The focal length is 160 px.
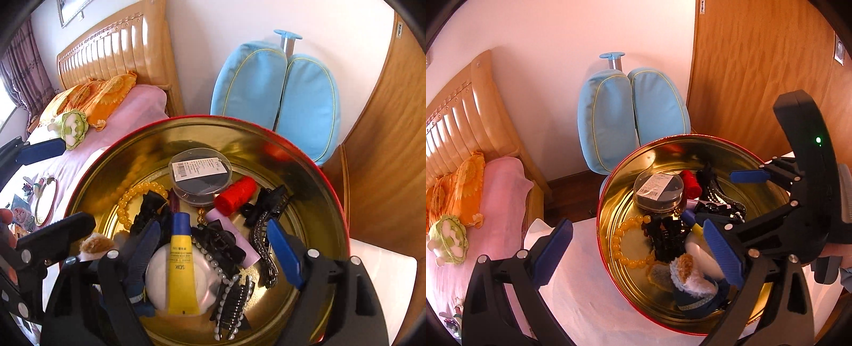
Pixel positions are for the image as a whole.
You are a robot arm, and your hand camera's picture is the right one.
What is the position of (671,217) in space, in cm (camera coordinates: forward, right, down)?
(20.4, 4.4, 5.5)

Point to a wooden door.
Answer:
(759,66)

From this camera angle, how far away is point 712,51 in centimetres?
58.7

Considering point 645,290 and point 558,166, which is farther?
point 558,166

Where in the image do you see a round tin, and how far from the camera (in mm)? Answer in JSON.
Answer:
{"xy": [598, 213], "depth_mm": 158}

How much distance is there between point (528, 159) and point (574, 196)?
1.439 ft

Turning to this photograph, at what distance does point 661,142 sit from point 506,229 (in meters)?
0.637

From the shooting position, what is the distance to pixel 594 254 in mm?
207

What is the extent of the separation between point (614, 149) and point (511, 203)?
1.665ft

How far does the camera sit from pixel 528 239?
215 mm

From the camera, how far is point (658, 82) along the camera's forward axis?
0.516 meters

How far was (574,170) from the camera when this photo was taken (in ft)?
3.729

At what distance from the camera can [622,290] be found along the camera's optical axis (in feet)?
0.362

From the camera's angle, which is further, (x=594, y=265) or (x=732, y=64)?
(x=732, y=64)

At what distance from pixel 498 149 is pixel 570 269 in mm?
828

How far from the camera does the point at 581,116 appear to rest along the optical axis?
47.3 centimetres

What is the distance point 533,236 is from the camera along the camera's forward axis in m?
0.218

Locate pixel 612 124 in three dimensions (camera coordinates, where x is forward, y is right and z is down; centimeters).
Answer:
(53.4, -8.4, -17.0)

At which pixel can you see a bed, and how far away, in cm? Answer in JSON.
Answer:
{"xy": [500, 191], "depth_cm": 52.7}

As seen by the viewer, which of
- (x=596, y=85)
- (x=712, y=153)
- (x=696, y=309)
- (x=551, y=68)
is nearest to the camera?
(x=696, y=309)
